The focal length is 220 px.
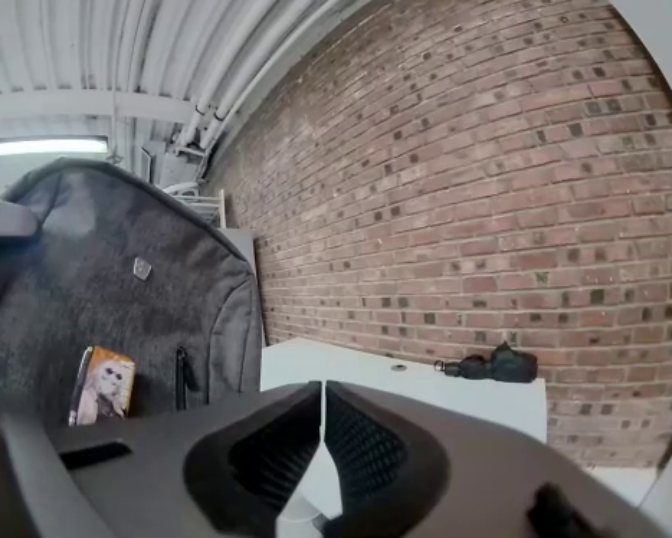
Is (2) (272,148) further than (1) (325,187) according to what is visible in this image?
Yes

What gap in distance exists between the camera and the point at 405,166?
767mm

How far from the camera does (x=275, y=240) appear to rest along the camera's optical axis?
4.580 feet

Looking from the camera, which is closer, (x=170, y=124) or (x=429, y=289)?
(x=429, y=289)

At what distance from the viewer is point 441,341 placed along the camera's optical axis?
0.722 metres

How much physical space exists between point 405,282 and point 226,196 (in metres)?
1.959

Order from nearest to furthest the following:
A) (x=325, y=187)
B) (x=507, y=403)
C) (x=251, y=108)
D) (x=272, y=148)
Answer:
(x=507, y=403) → (x=325, y=187) → (x=272, y=148) → (x=251, y=108)

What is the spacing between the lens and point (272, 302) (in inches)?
58.36

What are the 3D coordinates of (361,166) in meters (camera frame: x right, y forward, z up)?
(0.115, 0.898, 0.448)

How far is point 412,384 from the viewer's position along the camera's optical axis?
624 mm

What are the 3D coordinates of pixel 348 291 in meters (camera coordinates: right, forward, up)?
(0.061, 1.005, -0.104)

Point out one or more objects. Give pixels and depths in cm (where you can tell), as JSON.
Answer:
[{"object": "backpack", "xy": [111, 304]}, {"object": "table", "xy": [420, 390], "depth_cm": 58.3}]

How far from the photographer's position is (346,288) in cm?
101.4

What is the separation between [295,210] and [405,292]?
77.7cm

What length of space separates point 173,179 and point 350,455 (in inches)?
129.66

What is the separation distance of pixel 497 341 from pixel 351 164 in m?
0.898

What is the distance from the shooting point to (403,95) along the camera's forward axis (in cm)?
72.5

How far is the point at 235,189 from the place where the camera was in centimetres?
182.7
